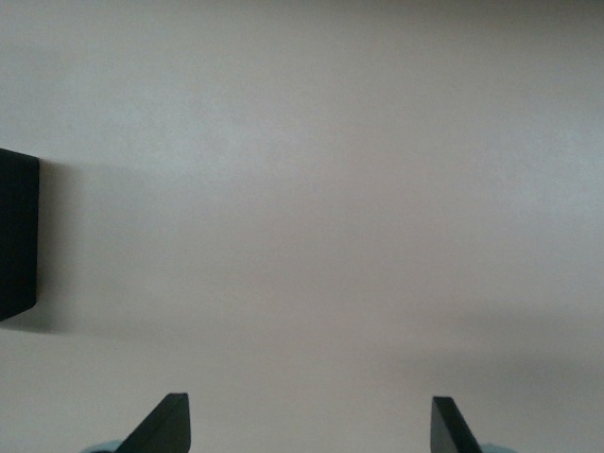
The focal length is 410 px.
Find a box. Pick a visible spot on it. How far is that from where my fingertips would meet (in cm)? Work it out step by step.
Where the fingertips would meet: at (315, 405), depth ≈ 16.4 cm
Box: at (16, 233), depth ≈ 53.5 cm
Ahead = object depth − fingertip depth = 53.5 − 16.4 = 37.1 cm
Right of the fingertips ≈ -41.8 cm
Down from the fingertips ≈ -8.9 cm
Straight-line distance = √(ahead² + right² + down²) = √(37.1² + (-41.8)² + (-8.9)²) = 56.6 cm
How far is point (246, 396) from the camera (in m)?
0.609
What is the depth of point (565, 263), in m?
0.575
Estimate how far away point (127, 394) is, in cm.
61.2
